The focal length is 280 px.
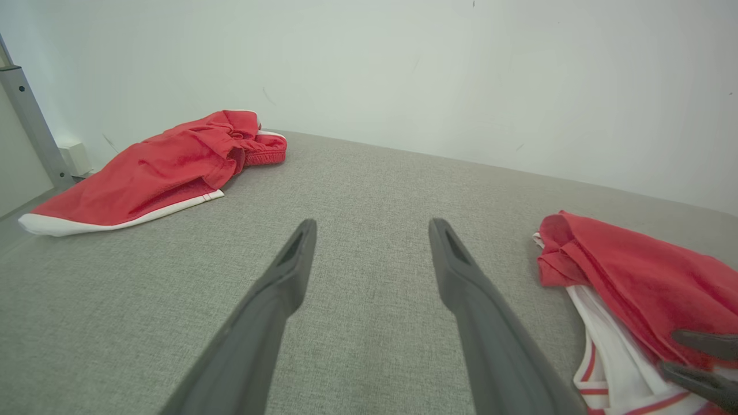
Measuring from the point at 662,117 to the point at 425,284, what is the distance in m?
0.708

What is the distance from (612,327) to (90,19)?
102.1cm

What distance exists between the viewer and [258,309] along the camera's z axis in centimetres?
7.1

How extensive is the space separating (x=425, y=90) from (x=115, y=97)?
74.2 cm

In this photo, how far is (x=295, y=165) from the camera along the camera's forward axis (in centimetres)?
37.2

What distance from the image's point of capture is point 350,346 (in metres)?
0.192

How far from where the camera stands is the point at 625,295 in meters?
0.209

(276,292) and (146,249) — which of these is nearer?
(276,292)

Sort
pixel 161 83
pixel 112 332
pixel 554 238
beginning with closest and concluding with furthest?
pixel 112 332, pixel 554 238, pixel 161 83

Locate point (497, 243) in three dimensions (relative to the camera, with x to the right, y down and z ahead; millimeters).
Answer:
(132, 25, 284)

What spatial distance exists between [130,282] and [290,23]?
0.550m

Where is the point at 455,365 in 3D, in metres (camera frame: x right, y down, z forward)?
(0.060, 0.101, 0.190)

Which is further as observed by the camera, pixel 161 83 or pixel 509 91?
pixel 161 83

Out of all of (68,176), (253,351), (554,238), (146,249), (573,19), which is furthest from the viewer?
(68,176)

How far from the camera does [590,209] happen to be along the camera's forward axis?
0.376 m

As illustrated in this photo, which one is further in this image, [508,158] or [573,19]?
[508,158]

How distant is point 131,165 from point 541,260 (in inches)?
16.61

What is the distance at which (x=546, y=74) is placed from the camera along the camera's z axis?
543 millimetres

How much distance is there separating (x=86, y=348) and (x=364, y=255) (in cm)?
20.5

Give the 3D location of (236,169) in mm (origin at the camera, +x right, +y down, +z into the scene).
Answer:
(-157, -59, 331)

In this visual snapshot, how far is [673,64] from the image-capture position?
505 mm

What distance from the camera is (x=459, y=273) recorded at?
0.270ft

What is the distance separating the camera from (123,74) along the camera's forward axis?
0.627 meters
